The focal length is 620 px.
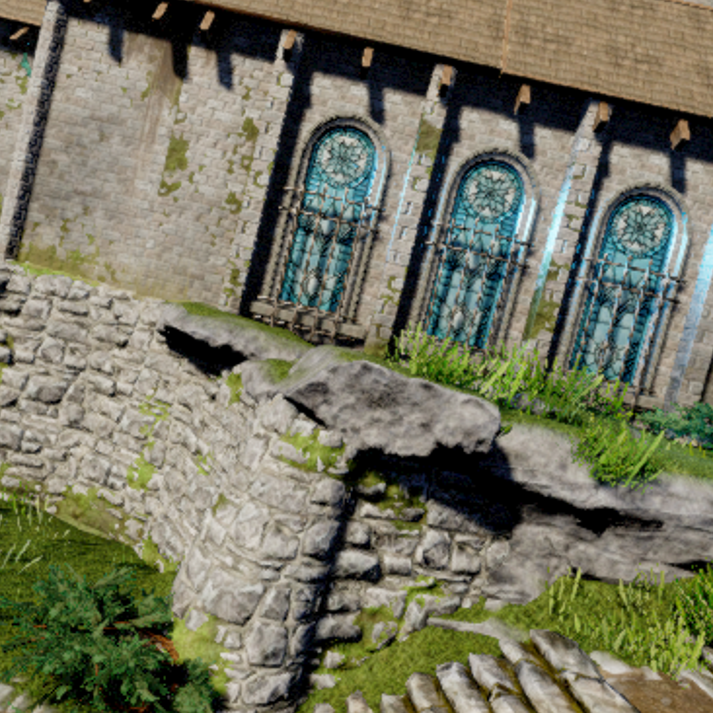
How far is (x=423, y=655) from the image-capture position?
7544mm

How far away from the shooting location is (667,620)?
7737 millimetres

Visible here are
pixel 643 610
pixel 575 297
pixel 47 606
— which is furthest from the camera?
pixel 575 297

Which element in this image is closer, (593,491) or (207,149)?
(593,491)

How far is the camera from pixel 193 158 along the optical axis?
12.3 meters

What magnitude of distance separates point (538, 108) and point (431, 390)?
8.07 meters

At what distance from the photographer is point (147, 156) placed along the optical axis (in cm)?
1223

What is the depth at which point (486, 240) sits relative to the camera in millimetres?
12771

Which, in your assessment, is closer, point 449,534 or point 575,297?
point 449,534

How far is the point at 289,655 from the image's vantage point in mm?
6898

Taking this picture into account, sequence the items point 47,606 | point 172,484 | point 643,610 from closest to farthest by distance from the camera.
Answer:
point 47,606 → point 643,610 → point 172,484

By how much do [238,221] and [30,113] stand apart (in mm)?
4766

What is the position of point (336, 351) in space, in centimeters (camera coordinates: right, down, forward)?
(-31, -7, 865)

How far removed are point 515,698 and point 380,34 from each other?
11.2 metres

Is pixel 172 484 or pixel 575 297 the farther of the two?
pixel 575 297

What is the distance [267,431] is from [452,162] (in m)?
7.57

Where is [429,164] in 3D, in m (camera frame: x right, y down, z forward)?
(1.35, -3.67, 12.12)

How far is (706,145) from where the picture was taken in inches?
506

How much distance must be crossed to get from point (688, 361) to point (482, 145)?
5.74 metres

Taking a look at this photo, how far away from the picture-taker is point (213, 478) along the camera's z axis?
9562mm

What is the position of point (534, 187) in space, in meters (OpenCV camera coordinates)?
(3.43, -3.30, 12.61)

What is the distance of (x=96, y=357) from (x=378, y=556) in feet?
23.4

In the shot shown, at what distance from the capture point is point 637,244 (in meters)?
12.9
